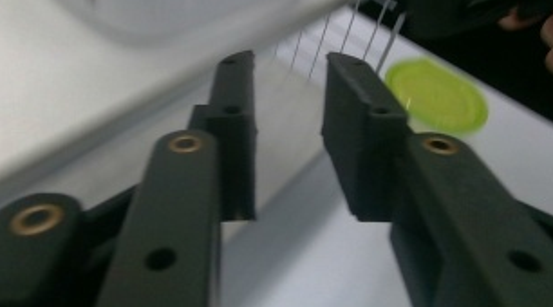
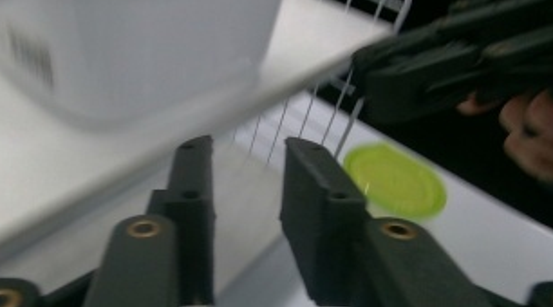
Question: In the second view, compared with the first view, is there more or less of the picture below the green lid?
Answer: Less

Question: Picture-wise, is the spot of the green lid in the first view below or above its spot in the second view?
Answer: Above

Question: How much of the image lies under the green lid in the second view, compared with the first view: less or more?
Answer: Less

